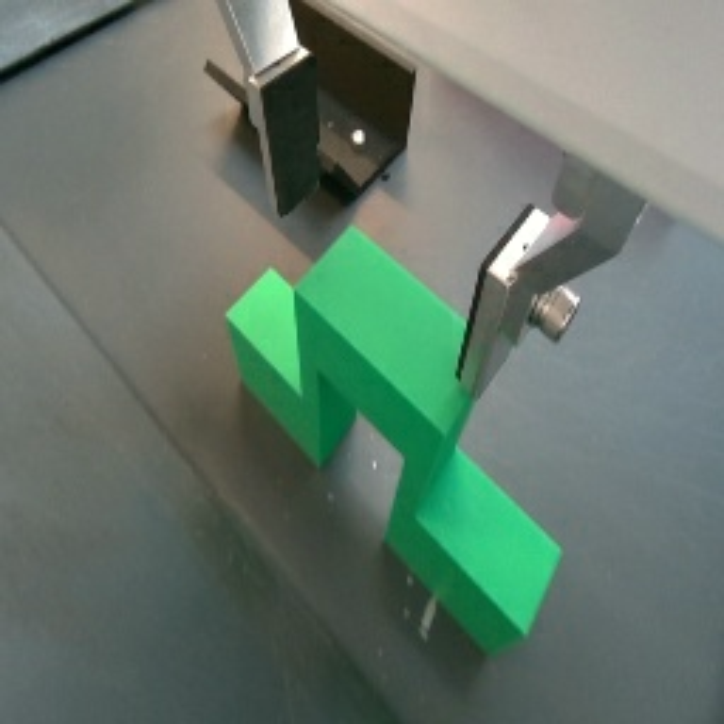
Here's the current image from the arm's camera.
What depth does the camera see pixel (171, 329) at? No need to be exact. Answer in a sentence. The picture puts pixel (171, 329) at a depth of 258 mm.
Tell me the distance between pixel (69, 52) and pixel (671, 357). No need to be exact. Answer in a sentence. Pixel (671, 357) lies at a distance from pixel (69, 52) of about 486 mm.
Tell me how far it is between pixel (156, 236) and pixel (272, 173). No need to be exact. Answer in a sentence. The distance from pixel (156, 236) to pixel (272, 173) is 163 mm.
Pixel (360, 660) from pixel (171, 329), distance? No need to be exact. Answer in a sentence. As the crow flies, pixel (360, 660) to pixel (171, 329) is 171 mm.
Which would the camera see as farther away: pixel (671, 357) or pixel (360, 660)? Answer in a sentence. Comparing how far pixel (671, 357) and pixel (360, 660) are from the camera, the farther is pixel (671, 357).
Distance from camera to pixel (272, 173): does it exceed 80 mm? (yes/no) yes
